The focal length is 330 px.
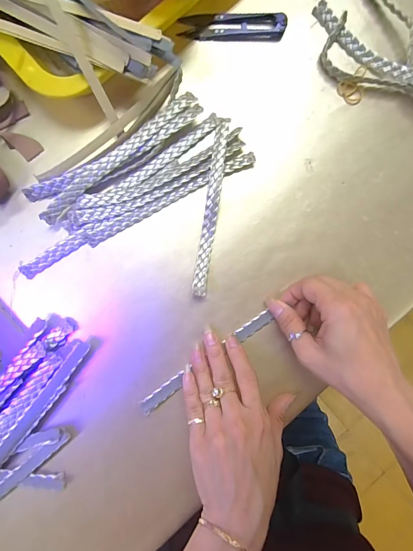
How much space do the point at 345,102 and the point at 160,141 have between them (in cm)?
18.4

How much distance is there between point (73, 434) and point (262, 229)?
0.260 meters

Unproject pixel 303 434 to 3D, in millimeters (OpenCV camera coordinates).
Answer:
(122, 201, 410)

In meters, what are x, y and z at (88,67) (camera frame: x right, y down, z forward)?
(-0.092, -0.161, 0.256)

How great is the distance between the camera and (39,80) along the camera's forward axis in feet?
0.854

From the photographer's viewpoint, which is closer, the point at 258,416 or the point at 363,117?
the point at 258,416

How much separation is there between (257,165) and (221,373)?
0.198 meters

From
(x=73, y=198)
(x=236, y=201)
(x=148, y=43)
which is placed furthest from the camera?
(x=236, y=201)

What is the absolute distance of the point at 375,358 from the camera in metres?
0.250

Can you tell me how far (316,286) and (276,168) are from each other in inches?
4.77

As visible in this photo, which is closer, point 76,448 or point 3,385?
point 3,385

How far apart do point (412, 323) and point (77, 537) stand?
3.578 ft

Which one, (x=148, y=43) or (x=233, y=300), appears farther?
(x=233, y=300)

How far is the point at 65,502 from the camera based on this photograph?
29.8 centimetres

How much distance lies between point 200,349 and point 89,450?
0.141m

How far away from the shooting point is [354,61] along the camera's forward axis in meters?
0.322

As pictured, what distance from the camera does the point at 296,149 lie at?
1.042 ft

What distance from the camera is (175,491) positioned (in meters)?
0.308

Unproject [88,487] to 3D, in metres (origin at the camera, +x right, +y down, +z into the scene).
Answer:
(-0.110, 0.199, 0.303)

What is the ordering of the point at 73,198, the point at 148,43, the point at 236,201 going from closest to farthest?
the point at 148,43, the point at 73,198, the point at 236,201

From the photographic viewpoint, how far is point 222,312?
0.314 metres

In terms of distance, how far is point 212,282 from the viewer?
1.024 feet

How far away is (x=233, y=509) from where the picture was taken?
244 mm
